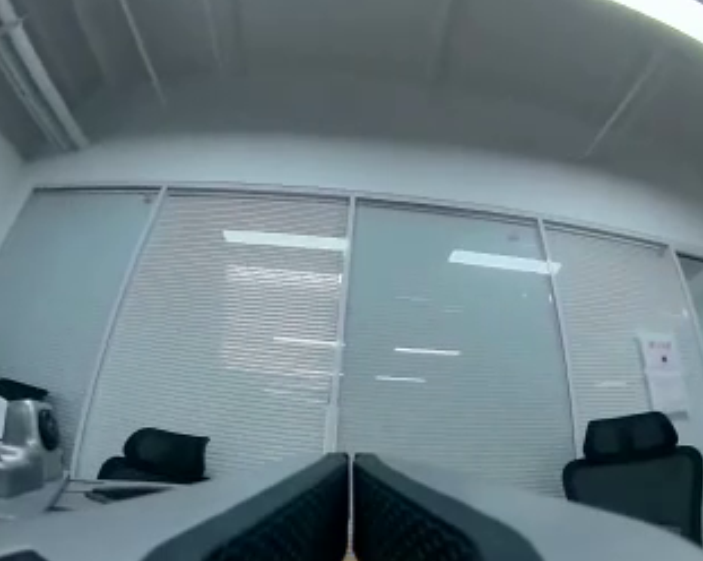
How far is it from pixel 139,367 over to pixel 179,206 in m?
0.89 m
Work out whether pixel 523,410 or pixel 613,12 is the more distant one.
pixel 613,12
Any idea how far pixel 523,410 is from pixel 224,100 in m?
2.63 m
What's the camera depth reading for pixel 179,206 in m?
1.76 m
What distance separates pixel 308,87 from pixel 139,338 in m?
2.00 m
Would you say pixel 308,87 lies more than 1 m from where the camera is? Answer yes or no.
yes
